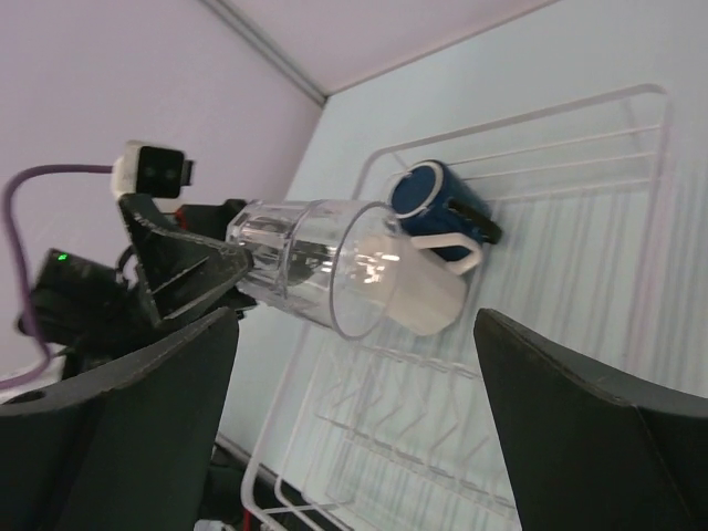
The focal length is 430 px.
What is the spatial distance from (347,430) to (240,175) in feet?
1.942

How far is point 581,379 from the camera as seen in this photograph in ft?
0.277

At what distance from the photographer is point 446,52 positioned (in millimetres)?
710

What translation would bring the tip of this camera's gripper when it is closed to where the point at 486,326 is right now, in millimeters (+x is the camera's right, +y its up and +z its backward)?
(42, -2, 12)

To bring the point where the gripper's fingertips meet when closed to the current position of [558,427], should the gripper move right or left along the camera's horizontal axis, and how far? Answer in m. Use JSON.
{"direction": "right", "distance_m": 0.042}

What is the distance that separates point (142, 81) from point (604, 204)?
762mm

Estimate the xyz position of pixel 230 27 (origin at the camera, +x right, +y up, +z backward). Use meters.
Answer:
(-0.258, 0.485, -0.862)

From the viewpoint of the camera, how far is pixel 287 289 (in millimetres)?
238

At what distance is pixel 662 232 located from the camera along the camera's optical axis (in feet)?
1.182

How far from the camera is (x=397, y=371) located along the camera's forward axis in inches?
19.54

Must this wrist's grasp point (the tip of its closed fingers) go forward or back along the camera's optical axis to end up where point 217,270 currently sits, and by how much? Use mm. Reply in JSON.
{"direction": "forward", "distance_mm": 111}

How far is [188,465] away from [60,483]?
0.155 feet

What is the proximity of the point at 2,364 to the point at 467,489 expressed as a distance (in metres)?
0.691

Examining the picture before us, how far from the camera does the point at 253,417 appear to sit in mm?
648

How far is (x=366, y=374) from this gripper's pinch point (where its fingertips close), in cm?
39.4

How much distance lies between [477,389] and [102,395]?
391 millimetres

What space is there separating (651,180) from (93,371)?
1.421 feet

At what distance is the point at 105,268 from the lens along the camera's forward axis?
1.172 ft

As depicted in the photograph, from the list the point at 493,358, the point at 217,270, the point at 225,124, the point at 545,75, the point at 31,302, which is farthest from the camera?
the point at 225,124

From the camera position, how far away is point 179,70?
0.803m

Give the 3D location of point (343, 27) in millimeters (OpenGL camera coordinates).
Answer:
(-29, 449, -799)

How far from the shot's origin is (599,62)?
0.481 meters

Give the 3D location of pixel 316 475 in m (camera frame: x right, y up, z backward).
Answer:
(-0.050, -0.247, -0.515)

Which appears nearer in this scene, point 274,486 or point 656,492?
point 656,492

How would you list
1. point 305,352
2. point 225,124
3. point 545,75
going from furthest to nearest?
point 225,124 > point 305,352 > point 545,75

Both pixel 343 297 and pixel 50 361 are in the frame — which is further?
pixel 50 361

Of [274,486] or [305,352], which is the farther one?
[305,352]
